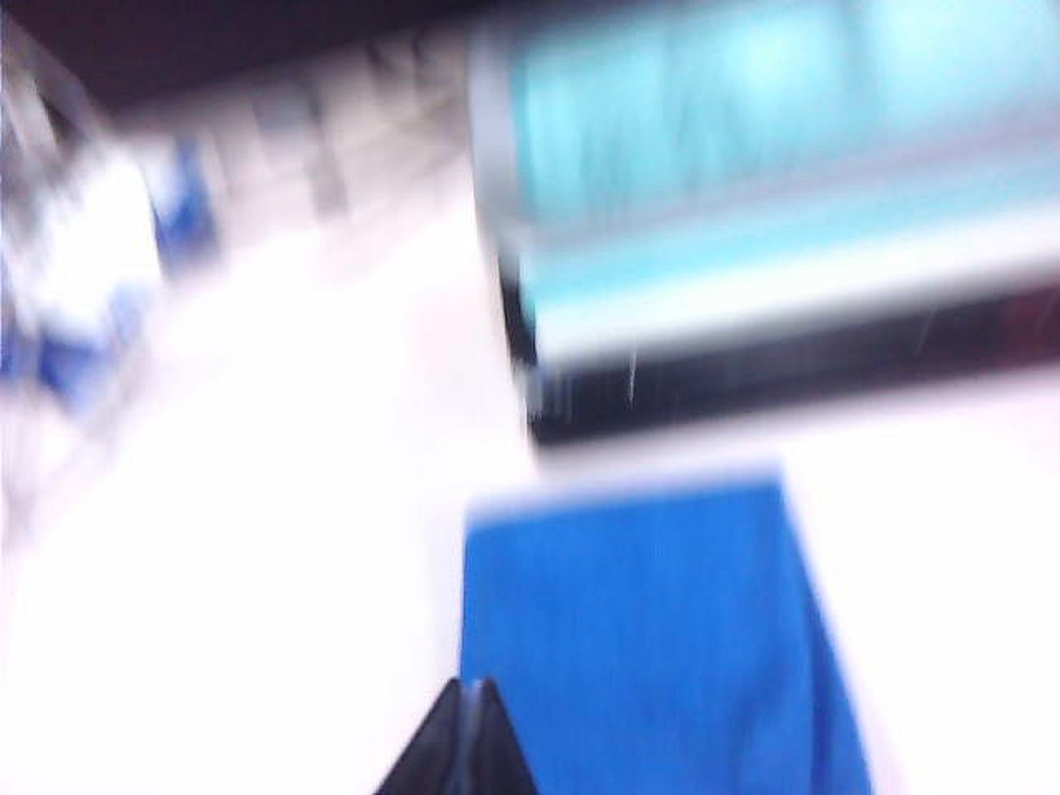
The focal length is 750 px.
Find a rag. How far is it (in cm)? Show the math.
Pixel: (638, 648)
Opposite edges: (460, 674), (826, 635)
Size in pixels = sqrt((826 - 460)^2 + (674 - 635)^2) = 368 px
True size ≈ 16.6 cm
Distance from the camera = focal length * true size / size in pixels = 750 * 16.6 / 368 = 33.8 cm
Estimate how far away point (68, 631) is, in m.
0.429
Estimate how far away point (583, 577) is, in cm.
36.1
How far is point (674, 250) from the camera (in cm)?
31.9
